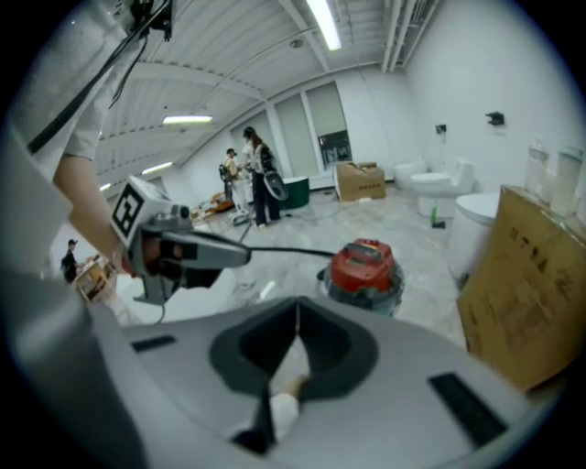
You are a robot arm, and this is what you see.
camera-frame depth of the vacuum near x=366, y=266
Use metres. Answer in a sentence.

Seen from the camera, the vacuum near x=366, y=266 lies at a depth of 0.41 m.

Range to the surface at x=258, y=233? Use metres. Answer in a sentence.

In camera coordinates, the surface at x=258, y=233 has a depth of 2.09 m.

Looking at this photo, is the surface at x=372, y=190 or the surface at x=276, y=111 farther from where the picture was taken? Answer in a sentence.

Of the surface at x=372, y=190 and the surface at x=276, y=111, the more remote from the camera is the surface at x=276, y=111.

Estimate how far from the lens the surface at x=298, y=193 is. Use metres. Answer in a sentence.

From the viewpoint of this photo, the surface at x=298, y=193 is 2.61 m away.

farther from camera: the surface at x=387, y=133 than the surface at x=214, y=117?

no

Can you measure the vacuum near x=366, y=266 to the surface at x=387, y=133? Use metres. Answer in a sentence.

The Euclidean distance from the vacuum near x=366, y=266 to the surface at x=387, y=133 measures 3.42 m.

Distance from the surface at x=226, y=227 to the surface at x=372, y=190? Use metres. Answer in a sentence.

Measured in 3D, the distance from the surface at x=372, y=190 to the surface at x=226, y=227 is 2.97 m.

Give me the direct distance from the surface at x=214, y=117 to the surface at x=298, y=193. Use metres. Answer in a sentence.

The distance of the surface at x=214, y=117 from the surface at x=298, y=193 is about 3.71 m.

